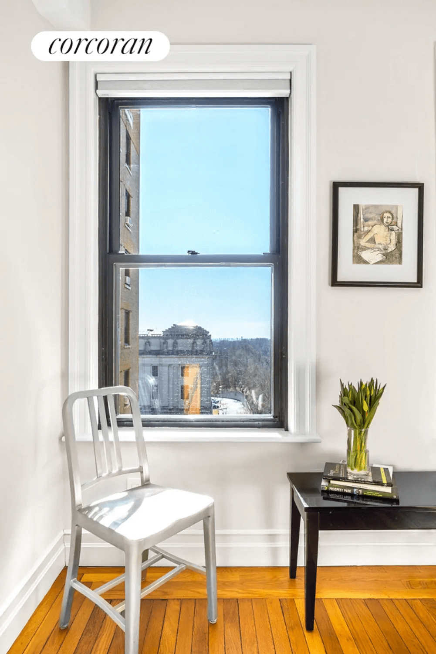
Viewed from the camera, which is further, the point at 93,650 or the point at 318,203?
the point at 318,203

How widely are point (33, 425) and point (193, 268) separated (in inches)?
40.8

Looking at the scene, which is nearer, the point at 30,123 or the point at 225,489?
the point at 30,123

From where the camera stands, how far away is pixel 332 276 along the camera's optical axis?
208 centimetres

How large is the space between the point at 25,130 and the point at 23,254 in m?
0.49

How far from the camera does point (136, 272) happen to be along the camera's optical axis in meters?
2.23

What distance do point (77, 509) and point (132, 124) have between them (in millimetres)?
1813

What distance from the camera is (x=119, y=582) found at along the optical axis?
1.61m

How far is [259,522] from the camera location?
82.4 inches

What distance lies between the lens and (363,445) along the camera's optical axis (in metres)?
1.78

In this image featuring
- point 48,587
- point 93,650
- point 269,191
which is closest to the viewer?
point 93,650

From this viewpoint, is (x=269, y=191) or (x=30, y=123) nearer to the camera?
(x=30, y=123)

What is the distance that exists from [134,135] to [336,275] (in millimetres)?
1239

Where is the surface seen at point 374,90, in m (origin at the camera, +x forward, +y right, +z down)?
(2.08, 0.75, -1.13)

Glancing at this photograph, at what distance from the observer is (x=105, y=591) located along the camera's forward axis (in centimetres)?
168

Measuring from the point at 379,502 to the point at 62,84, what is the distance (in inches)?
90.6

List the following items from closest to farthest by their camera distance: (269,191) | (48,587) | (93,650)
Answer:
(93,650) → (48,587) → (269,191)

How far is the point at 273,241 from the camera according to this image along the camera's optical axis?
2217mm

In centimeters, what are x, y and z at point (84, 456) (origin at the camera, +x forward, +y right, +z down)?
(210, -64, 62)

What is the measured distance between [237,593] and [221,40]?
2511 mm

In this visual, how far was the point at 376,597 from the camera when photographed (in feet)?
6.10

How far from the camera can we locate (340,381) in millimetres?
2064

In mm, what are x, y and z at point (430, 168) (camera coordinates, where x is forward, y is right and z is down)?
(2090, 1018, -760)
